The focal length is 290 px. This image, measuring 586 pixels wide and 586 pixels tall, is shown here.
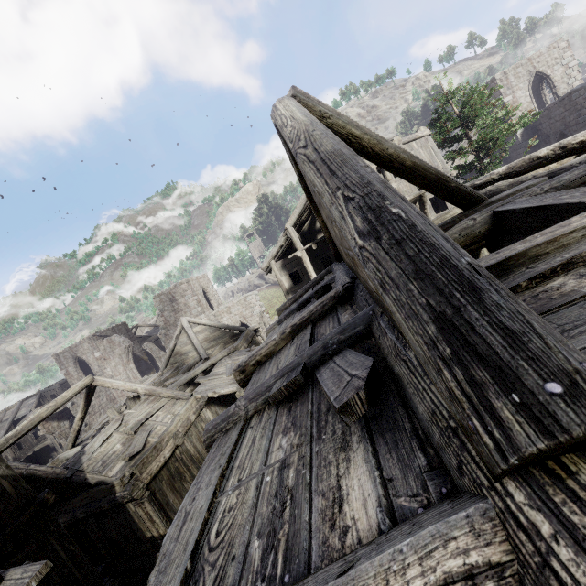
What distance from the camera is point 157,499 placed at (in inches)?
408

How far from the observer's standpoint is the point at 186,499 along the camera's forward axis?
2414mm

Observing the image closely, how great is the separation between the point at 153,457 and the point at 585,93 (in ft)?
110

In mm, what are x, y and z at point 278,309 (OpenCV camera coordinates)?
(-460, 549, 9500)

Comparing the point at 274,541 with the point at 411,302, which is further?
the point at 274,541

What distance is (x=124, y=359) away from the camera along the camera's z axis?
33344 millimetres

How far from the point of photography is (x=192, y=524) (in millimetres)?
2025

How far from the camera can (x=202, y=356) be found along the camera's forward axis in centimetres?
2070

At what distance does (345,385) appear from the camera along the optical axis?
1819 millimetres

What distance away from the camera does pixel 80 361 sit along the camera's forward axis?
1443 inches

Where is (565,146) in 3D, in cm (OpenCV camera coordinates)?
(638, -344, 686)

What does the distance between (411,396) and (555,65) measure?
3725 centimetres

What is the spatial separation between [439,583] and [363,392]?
32.4 inches

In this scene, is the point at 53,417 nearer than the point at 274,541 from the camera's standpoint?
No

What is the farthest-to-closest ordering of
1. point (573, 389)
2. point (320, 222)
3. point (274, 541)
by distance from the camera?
point (320, 222) → point (274, 541) → point (573, 389)

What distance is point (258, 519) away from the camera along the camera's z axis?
1696mm

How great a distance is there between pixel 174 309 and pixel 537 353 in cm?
3384

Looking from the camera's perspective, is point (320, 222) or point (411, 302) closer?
point (411, 302)

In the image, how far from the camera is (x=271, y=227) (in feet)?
245

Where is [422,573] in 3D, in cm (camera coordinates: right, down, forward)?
(37, 80, 84)

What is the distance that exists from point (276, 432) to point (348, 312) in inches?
79.1

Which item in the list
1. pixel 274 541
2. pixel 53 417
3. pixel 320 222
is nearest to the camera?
pixel 274 541

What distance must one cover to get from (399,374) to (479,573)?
1090mm
